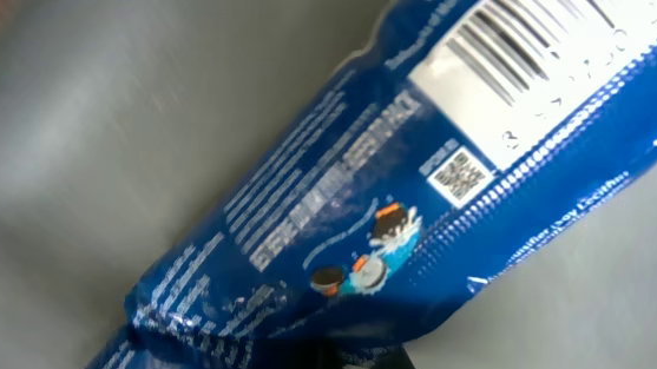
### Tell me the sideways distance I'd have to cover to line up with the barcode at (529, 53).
Roughly 1.2 in right.

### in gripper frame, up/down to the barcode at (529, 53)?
2.7 in up in the tool frame.

